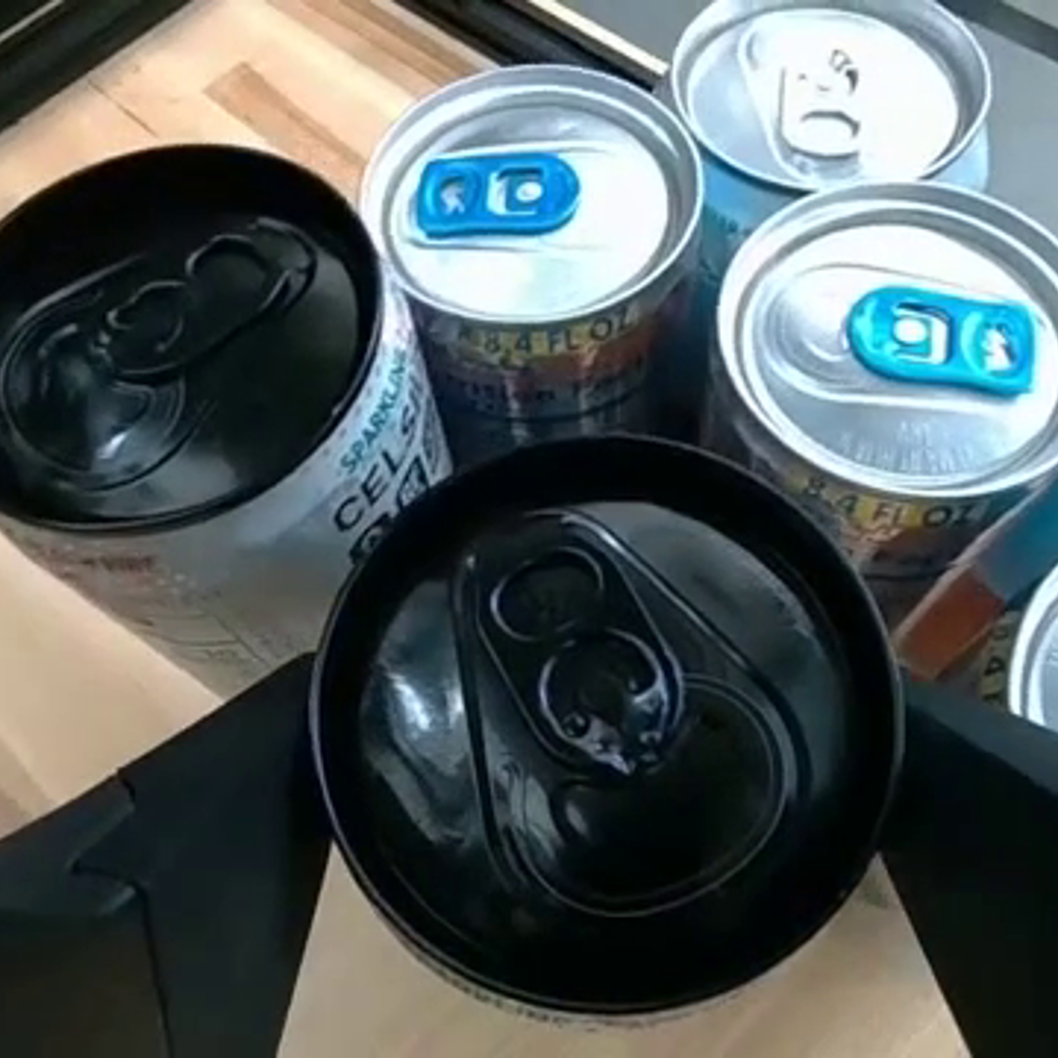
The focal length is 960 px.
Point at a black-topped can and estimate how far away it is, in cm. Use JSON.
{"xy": [180, 421], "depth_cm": 10.7}
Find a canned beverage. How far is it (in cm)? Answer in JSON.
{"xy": [912, 368], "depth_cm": 12.7}
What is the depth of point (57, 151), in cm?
40.7
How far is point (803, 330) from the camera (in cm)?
13.1
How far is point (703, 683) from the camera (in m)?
0.093
